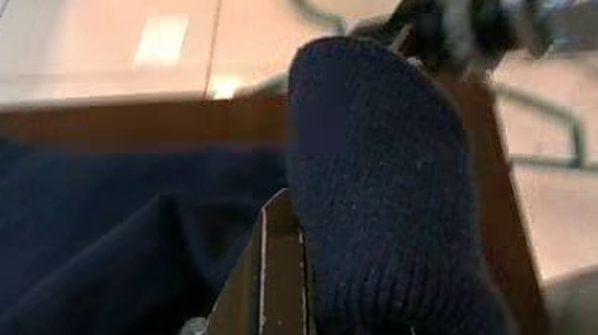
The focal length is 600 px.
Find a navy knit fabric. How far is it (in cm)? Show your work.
Pixel: (385, 172)
Endpoints: (307, 251), (477, 208)
Span in the image = √((477 - 307)² + (251 - 208)²) = 175 px
Physical span ≈ 2.4 cm
Distance from the camera = focal length × physical span / span in the image = 600 × 2.4 / 175 = 8.2 cm
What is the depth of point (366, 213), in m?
0.073
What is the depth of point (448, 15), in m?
0.397
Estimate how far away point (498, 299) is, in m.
0.072
